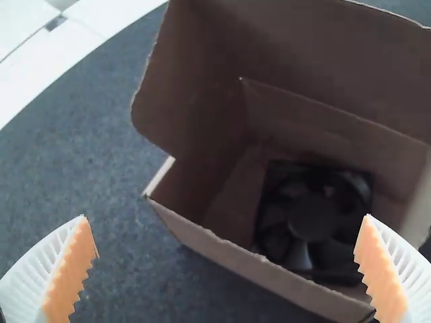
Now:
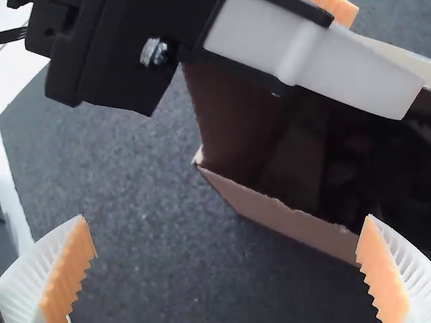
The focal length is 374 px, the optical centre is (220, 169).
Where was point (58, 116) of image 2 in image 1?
[6, 191]
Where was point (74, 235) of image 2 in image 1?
on the gripper
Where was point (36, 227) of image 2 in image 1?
out of view
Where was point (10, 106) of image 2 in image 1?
out of view
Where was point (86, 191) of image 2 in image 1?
hidden
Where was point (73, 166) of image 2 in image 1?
[21, 243]
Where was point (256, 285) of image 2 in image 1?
out of view
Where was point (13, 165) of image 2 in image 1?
out of view
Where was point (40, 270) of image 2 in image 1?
on the gripper
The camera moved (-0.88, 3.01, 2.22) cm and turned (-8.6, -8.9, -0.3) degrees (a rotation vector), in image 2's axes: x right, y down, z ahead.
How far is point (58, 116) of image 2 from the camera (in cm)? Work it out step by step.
Match in image 1: (6, 191)
Lens distortion: too large to triangulate
Estimated depth ≈ 41.7 cm
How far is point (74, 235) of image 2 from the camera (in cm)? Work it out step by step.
Match in image 1: it moves with the camera, so can't triangulate
Estimated depth ≈ 11.5 cm
